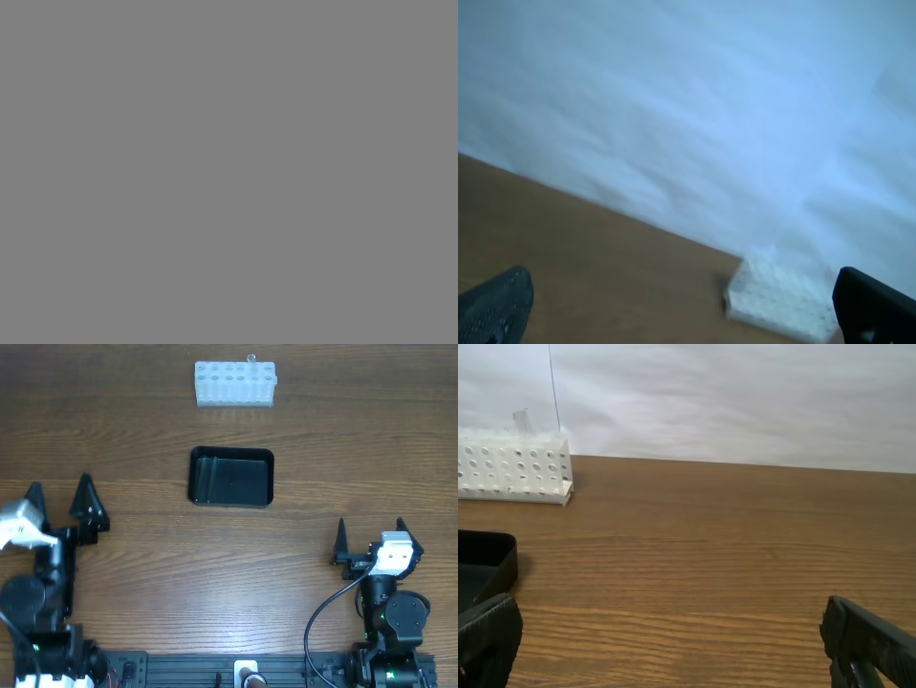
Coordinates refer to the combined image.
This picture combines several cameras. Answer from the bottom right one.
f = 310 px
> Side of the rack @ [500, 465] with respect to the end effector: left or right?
left
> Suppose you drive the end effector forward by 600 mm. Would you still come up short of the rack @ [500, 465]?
no
